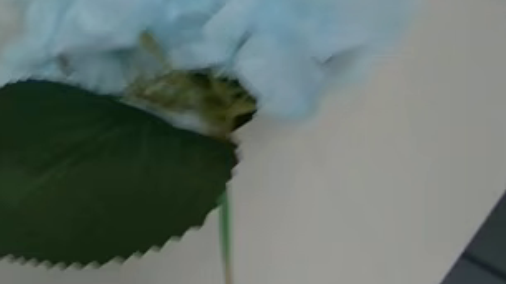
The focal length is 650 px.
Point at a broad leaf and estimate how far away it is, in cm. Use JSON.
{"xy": [32, 170], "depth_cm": 19.9}
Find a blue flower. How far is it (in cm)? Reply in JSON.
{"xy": [291, 19], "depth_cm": 20.1}
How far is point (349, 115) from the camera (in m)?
0.396
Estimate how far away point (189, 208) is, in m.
0.208
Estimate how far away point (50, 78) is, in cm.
24.6
